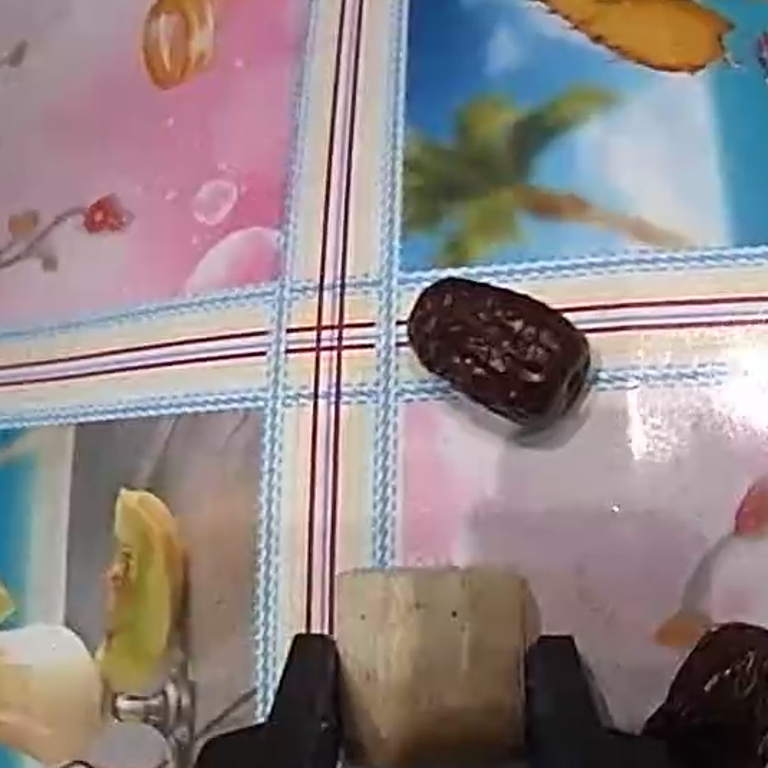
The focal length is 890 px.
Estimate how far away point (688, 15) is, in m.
0.142
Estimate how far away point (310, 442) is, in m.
0.147
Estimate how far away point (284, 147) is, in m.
0.161
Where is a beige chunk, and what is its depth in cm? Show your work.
Location: (432, 640)
Endpoints: (434, 568), (440, 765)
Size in pixels = sqrt((440 - 434)^2 + (765 - 568)^2) = 197 px
True size: about 2.6 cm
Depth = focal length * true size / size in pixels = 890 * 2.6 / 197 = 11.7 cm
